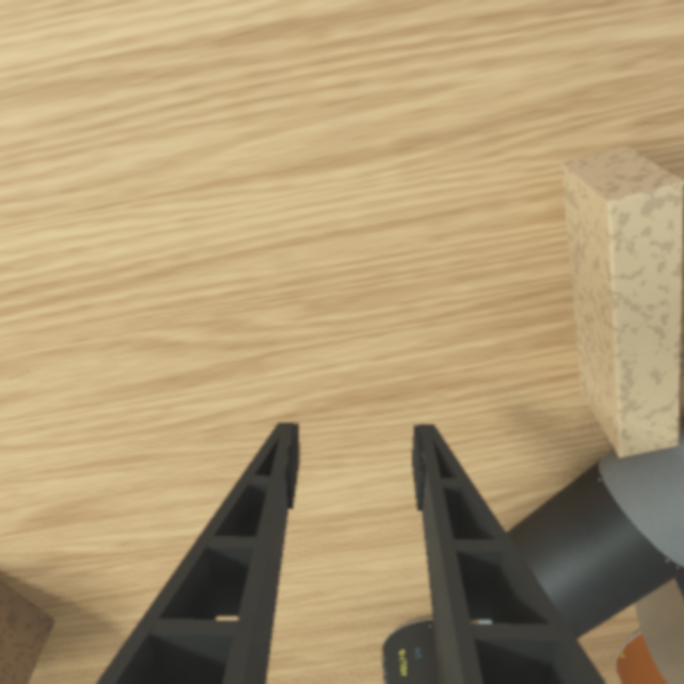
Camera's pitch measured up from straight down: 32 deg
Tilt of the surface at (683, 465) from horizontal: 68 deg
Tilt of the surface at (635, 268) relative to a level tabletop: 0 deg
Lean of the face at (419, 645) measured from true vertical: 0 deg
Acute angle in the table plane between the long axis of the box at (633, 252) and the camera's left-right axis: 74 deg
